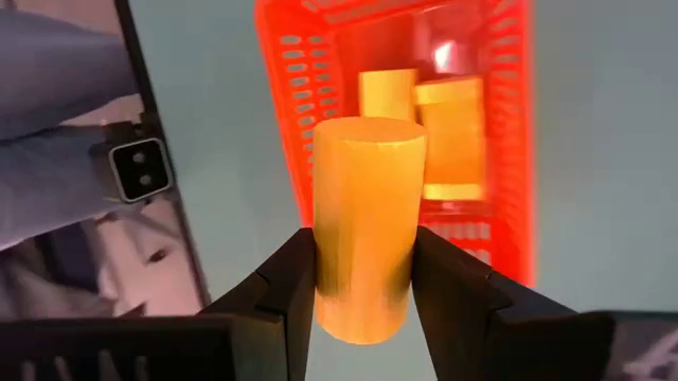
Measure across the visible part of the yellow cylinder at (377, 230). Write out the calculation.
Real size ≈ 2.6 cm
Opposite edges: (314, 230), (415, 230)
Size in the image = 415 - 314 = 101 px
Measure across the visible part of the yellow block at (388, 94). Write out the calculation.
Real size ≈ 3.0 cm
Opposite edges: (359, 94), (413, 94)
Size in the image = 413 - 359 = 54 px
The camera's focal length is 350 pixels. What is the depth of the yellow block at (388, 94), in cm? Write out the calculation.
Depth = focal length * real size / size in the image = 350 * 3.0 / 54 = 19.4 cm
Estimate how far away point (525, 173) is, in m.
0.14
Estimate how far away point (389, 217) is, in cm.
8.2
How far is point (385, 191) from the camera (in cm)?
7.9
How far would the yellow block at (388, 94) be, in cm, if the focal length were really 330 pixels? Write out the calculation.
Depth = focal length * real size / size in the image = 330 * 3.0 / 54 = 18.3 cm
